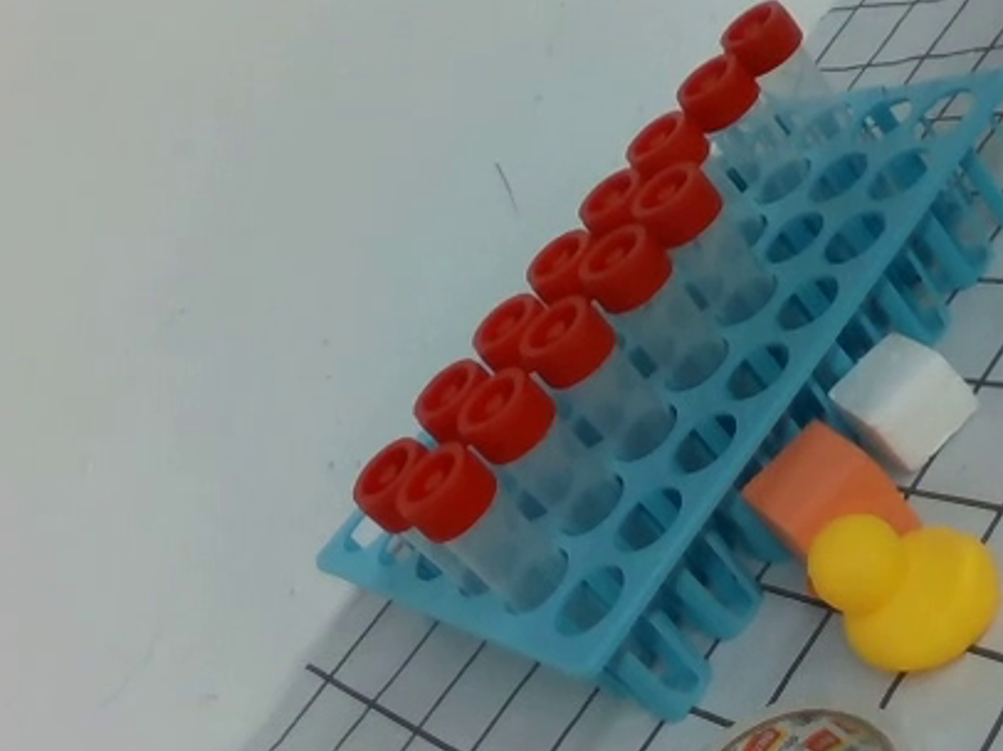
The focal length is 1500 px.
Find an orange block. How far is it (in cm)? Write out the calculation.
Location: (823, 480)
Edges: (789, 547), (876, 463)
Size in the image = √((876 − 789)² + (547 − 463)²) = 121 px
Actual size ≈ 3.7 cm
Distance from the camera = focal length × actual size ÷ size in the image = 1500 × 3.7 ÷ 121 = 45.9 cm
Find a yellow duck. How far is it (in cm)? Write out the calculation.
Location: (915, 596)
Edges: (813, 582), (996, 612)
Size in the image = √((996 − 813)² + (612 − 582)²) = 185 px
Actual size ≈ 5.1 cm
Distance from the camera = focal length × actual size ÷ size in the image = 1500 × 5.1 ÷ 185 = 41.4 cm
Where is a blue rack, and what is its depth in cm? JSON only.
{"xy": [878, 228], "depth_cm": 54.0}
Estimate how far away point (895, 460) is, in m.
0.494
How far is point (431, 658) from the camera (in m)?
0.598
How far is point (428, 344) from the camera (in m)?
0.693
